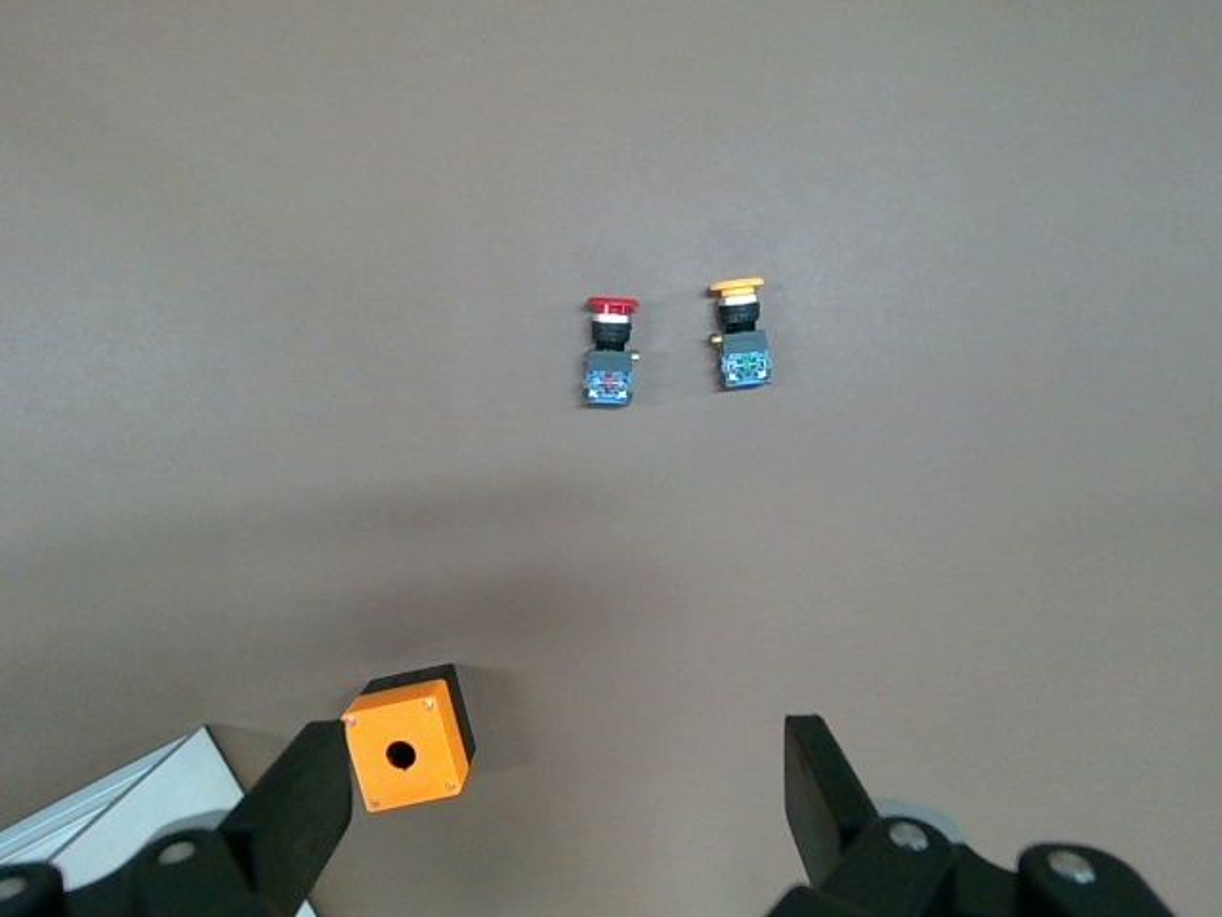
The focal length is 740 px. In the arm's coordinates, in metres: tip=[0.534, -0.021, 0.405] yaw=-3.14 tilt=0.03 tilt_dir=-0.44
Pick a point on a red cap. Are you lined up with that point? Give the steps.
Red cap: at (604, 304)
Going straight down, the gripper lands at: (613, 485)
Error right in the picture ≈ -0.005 m
Error up in the picture ≈ 0.133 m
Picture right, in the arm's axes = (cos(yaw), sin(yaw)) = (cos(-3.14), sin(-3.14)) = (-1.000, -0.002)
Picture up, in the arm's axes = (-sin(yaw), cos(yaw)) = (0.002, -1.000)
Move = error right × picture right + error up × picture up = -0.005 × (-1.000, -0.002) + 0.133 × (0.002, -1.000) = (0.005, -0.133) m
Goal = tip + move = (0.534, -0.021) + (0.005, -0.133) = (0.539, -0.154) m
Distance to move = √(0.005² + (-0.133)²) = 0.133 m
Lined up (within 0.02 m)? 0.133 ≥ 0.02, so no
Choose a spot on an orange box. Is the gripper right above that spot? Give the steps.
Orange box: at (409, 726)
Going straight down, the gripper lands at: (613, 485)
Error right in the picture ≈ -0.146 m
Error up in the picture ≈ -0.166 m
Picture right, in the arm's axes = (cos(yaw), sin(yaw)) = (cos(-3.14), sin(-3.14)) = (-1.000, -0.002)
Picture up, in the arm's axes = (-sin(yaw), cos(yaw)) = (0.002, -1.000)
Move = error right × picture right + error up × picture up = -0.146 × (-1.000, -0.002) + (-0.166) × (0.002, -1.000) = (0.146, 0.166) m
Goal = tip + move = (0.534, -0.021) + (0.146, 0.166) = (0.680, 0.145) m
Distance to move = √(0.146² + 0.166²) = 0.221 m
Lined up (within 0.02 m)? 0.221 ≥ 0.02, so no
